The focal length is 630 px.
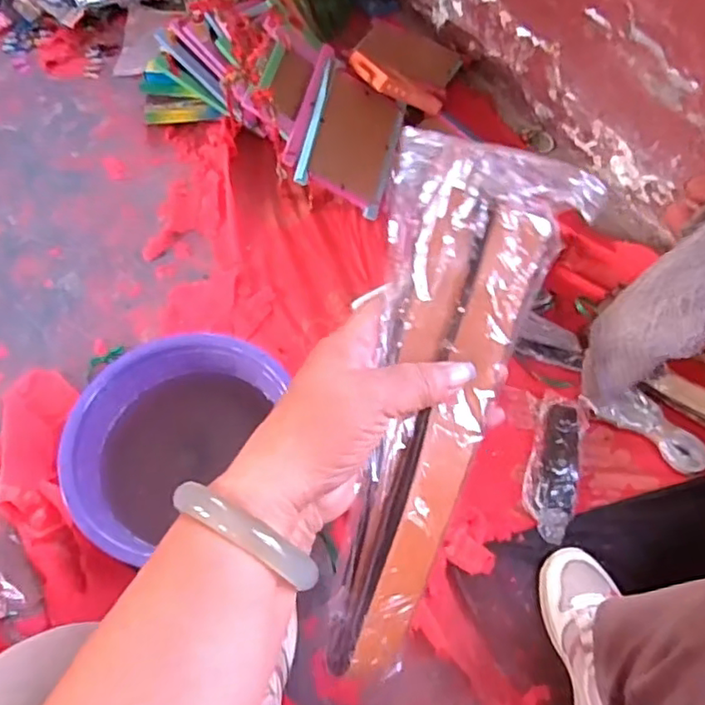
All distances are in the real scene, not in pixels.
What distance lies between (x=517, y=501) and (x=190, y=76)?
91.1 centimetres

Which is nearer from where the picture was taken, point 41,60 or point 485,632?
point 485,632

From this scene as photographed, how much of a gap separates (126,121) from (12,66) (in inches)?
12.10

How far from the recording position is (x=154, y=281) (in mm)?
1009

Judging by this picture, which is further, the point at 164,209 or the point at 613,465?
the point at 164,209

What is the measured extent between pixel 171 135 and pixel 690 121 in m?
0.873

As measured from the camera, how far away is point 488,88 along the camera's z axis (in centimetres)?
125.3

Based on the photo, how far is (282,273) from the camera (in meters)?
1.012

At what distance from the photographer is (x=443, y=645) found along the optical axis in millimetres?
742

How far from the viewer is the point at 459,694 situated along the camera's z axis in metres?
0.726

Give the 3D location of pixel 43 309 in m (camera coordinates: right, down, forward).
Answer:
(-0.480, -0.067, 0.974)

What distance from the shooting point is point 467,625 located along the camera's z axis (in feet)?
2.475

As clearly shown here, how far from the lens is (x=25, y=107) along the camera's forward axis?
120.2 cm

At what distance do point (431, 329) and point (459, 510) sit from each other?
1.836 feet

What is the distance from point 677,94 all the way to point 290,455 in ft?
3.053

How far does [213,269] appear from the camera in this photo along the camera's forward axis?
101.3 cm

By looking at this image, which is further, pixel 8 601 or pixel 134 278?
pixel 134 278

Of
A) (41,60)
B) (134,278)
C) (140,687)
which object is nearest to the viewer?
(140,687)

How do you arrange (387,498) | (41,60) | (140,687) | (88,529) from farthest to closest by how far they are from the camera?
(41,60) → (88,529) → (387,498) → (140,687)

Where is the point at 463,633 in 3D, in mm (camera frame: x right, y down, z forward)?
(133, 336, 751)

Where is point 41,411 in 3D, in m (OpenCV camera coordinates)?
(-0.438, 0.083, 0.884)

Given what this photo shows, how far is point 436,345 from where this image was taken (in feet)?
1.027

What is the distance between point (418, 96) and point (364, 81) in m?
0.119
